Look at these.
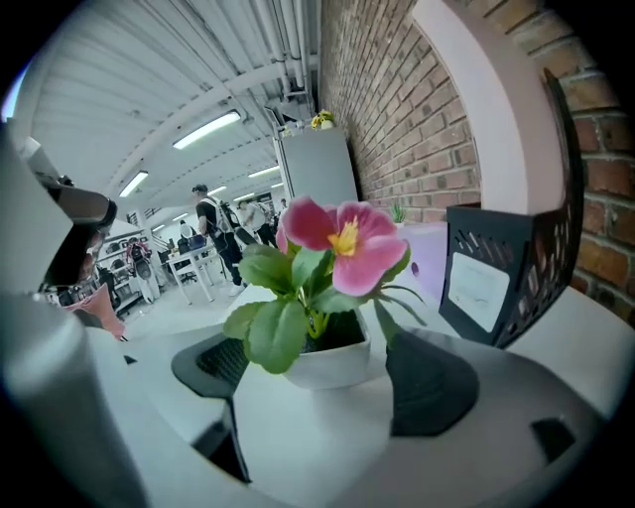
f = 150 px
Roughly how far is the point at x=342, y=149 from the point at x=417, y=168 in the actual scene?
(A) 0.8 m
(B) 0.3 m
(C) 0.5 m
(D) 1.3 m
A
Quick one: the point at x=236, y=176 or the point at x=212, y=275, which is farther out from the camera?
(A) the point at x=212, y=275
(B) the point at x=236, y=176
B
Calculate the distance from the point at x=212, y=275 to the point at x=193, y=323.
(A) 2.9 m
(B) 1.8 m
B
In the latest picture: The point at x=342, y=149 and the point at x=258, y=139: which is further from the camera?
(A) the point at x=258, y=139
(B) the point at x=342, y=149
A
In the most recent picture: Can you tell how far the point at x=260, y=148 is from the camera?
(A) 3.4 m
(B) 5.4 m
A
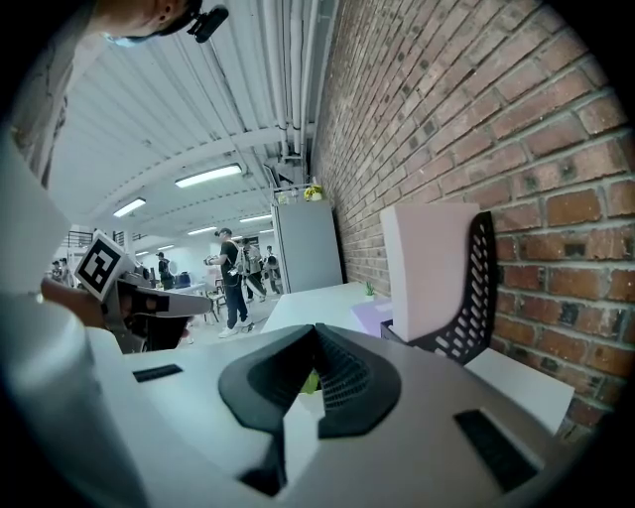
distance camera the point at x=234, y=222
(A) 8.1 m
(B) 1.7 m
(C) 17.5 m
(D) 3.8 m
D
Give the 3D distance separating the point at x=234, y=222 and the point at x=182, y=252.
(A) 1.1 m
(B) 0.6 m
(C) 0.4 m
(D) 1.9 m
D
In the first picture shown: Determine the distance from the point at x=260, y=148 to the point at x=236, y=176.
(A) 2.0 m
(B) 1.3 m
B
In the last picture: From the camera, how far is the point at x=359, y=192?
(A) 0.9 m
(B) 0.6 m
A
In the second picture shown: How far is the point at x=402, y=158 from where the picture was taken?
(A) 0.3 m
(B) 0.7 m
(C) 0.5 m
C
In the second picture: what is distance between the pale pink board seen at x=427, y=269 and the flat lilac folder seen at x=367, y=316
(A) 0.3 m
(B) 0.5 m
A
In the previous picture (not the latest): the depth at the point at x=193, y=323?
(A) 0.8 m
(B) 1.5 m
B
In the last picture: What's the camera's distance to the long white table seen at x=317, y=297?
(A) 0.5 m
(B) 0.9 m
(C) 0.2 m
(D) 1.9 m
B
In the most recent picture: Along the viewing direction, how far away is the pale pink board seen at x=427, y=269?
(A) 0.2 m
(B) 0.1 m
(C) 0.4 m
A
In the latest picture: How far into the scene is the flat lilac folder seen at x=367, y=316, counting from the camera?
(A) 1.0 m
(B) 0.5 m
B
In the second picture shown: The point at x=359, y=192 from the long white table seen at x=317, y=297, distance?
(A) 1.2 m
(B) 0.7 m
B
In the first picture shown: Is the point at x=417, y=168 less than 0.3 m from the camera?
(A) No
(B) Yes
A
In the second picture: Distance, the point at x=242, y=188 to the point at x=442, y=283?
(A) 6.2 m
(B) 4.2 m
B
